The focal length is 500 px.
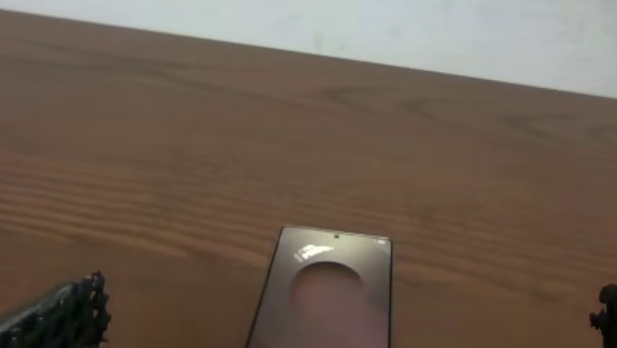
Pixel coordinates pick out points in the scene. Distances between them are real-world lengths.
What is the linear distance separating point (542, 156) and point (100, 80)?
17.21 inches

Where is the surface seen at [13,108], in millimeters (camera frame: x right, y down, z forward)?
(-252, -57, 453)

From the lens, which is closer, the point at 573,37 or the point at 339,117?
the point at 339,117

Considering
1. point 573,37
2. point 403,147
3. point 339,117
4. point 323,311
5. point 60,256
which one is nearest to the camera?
point 323,311

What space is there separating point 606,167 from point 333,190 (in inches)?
10.87

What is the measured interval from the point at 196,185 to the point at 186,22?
298 millimetres

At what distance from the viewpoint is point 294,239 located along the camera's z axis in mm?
337

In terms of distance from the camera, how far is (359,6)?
1.873 ft

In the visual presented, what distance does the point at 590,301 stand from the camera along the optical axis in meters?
0.322

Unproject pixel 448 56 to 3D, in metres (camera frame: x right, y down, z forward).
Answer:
(0.172, -0.145, 0.592)

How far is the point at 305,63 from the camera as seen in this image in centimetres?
58.3

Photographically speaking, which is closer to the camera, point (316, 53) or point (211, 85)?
point (211, 85)

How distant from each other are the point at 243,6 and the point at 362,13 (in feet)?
0.460

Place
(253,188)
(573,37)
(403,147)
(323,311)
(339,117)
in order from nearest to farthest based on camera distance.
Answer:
1. (323,311)
2. (253,188)
3. (403,147)
4. (339,117)
5. (573,37)

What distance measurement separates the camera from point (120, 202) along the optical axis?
1.205ft

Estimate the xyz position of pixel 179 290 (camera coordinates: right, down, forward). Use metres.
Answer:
(-0.075, 0.068, 0.310)

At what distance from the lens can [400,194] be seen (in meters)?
0.399

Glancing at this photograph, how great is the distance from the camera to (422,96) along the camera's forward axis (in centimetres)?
54.3

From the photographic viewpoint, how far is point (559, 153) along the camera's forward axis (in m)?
0.470

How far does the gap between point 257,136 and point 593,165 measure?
320 mm

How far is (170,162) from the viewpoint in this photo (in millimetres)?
410

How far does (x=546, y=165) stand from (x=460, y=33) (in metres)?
0.207

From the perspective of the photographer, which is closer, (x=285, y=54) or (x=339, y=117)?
(x=339, y=117)
